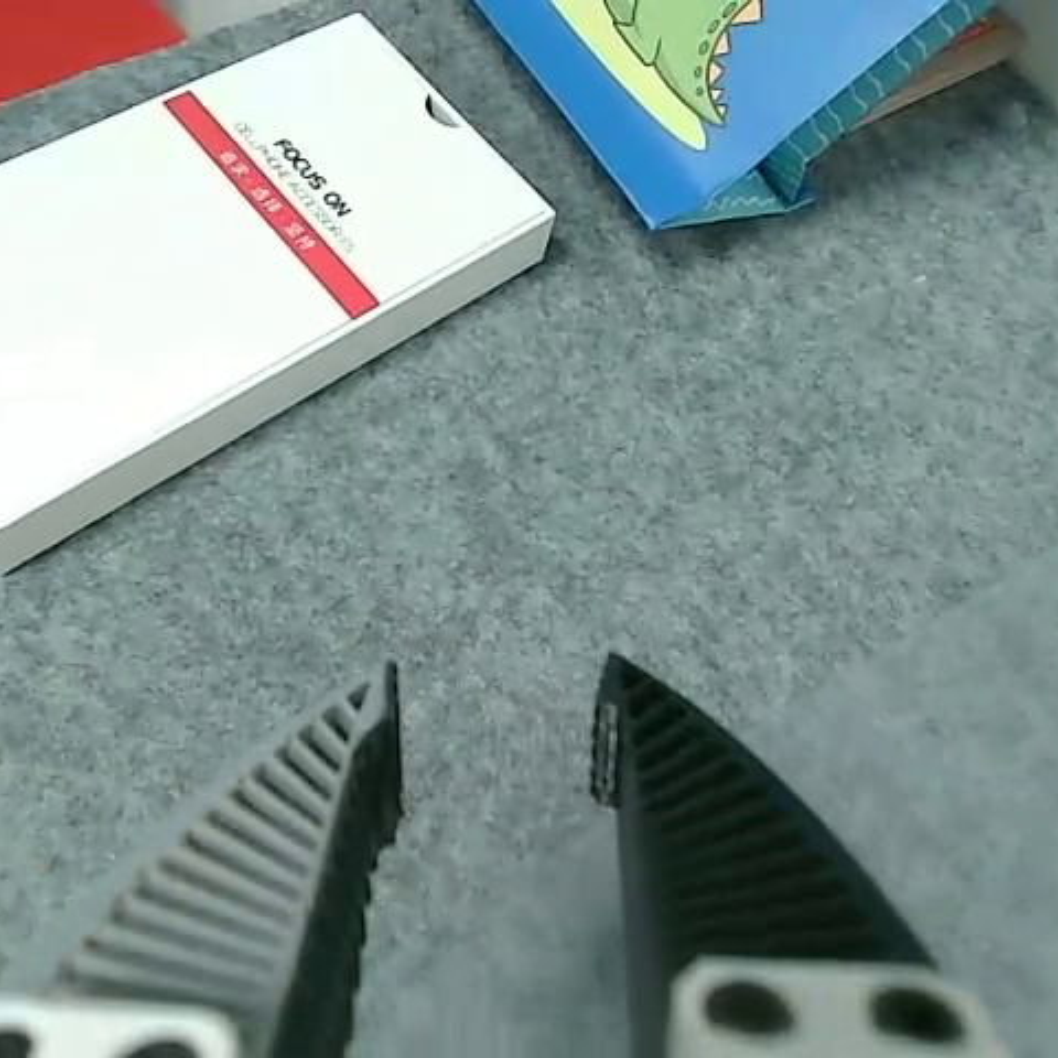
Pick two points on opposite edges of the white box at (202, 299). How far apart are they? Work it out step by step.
Physical size ≈ 9.6 cm
Opposite edges: (100, 123), (271, 417)
Apparent size = sqrt((271 - 100)^2 + (417 - 123)^2) = 340 px
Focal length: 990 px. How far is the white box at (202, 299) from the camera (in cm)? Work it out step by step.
Depth = focal length * physical size / apparent size = 990 * 9.6 / 340 = 28.0 cm
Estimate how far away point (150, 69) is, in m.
0.32
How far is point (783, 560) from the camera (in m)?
0.28
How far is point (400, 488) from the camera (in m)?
0.27
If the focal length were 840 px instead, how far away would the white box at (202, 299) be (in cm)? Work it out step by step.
Depth = focal length * physical size / apparent size = 840 * 9.6 / 340 = 23.7 cm
